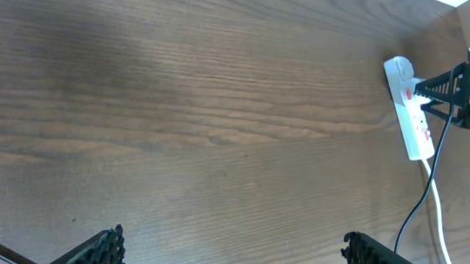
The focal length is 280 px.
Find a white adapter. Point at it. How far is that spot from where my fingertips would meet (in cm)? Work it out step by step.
Where the fingertips would meet: at (238, 248), depth ≈ 9.5 cm
White adapter: at (408, 102), depth ≈ 53.7 cm
Ahead = object depth - fingertip depth = 53.7 - 9.5 = 44.2 cm
Right of the fingertips ≈ 32.0 cm
Down from the fingertips ≈ -12.0 cm
Straight-line distance = √(ahead² + right² + down²) = √(44.2² + 32.0² + (-12.0)²) = 55.9 cm
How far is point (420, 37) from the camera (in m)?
0.686
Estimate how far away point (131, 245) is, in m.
0.279
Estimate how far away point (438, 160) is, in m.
0.599
